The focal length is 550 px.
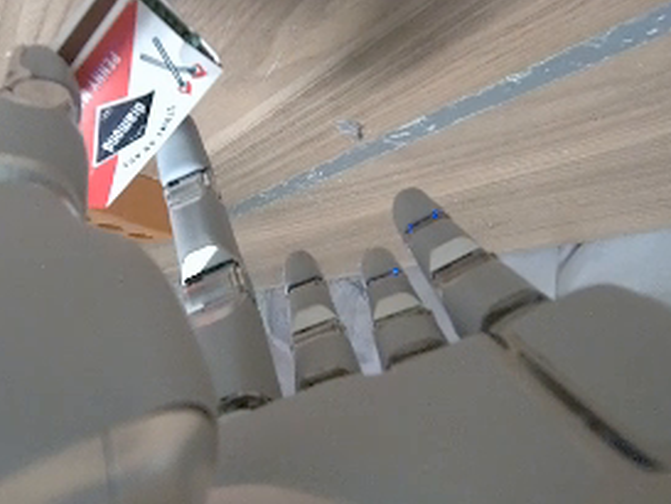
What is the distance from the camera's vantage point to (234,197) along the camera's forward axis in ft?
1.480

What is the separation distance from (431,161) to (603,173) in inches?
4.09

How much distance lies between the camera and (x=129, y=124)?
131 millimetres

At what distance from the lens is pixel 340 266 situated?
680mm

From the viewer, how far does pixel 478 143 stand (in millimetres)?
331

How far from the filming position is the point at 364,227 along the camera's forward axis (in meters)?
0.507

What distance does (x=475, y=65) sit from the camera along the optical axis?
25.5cm

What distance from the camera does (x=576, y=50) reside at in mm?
245

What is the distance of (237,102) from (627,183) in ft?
0.834

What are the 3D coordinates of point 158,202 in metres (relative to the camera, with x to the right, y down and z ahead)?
(-0.142, -0.036, 0.416)

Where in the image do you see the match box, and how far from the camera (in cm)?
(131, 92), 12.5 cm

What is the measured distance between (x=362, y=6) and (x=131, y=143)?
4.74 inches

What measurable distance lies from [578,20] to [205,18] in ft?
0.482

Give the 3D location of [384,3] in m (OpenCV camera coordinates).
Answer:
(0.017, -0.088, 0.215)

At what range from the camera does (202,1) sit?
21.3 centimetres
